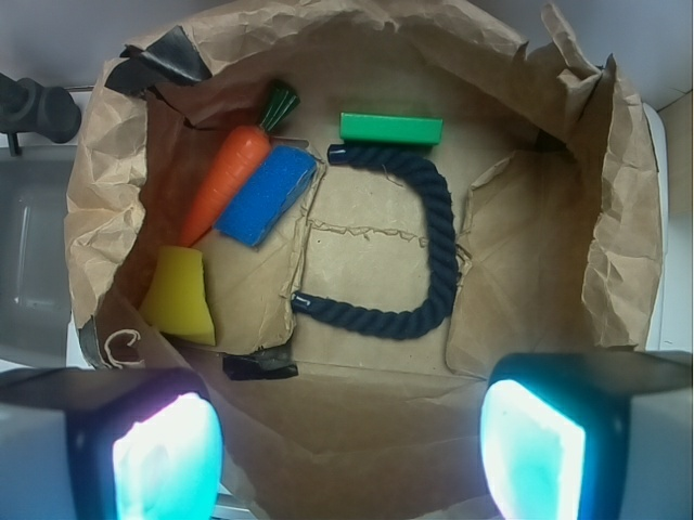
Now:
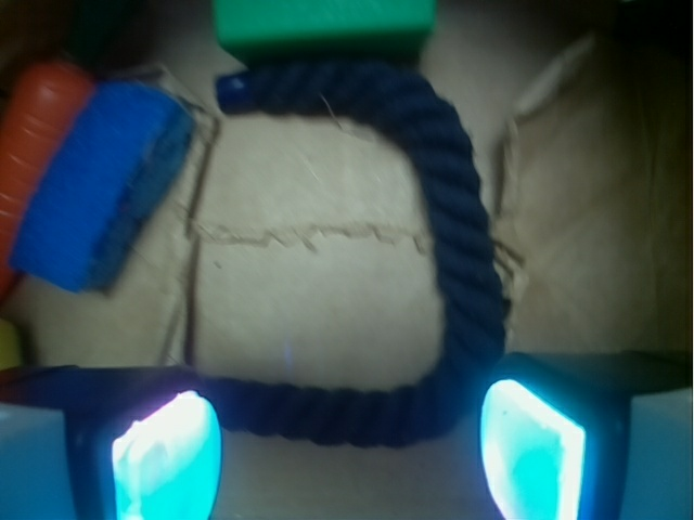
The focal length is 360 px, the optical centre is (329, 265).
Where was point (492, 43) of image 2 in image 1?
[470, 146]
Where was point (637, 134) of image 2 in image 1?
[538, 200]
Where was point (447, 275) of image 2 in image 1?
[432, 258]
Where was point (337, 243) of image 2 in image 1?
[380, 237]
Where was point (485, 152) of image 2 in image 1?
[458, 201]
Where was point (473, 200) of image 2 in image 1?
[449, 225]
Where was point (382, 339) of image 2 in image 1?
[397, 287]
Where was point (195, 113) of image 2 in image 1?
[317, 163]
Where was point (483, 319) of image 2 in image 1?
[447, 280]
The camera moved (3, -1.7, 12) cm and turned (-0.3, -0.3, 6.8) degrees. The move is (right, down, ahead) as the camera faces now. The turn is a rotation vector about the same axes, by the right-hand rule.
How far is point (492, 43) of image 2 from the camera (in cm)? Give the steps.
Same point in image 1: (470, 146)
Lens distortion: too large to triangulate
Estimated depth ≈ 11.5 cm
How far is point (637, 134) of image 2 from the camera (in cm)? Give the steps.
Same point in image 1: (538, 200)
Lens distortion: too large to triangulate
Estimated depth ≈ 10.8 cm
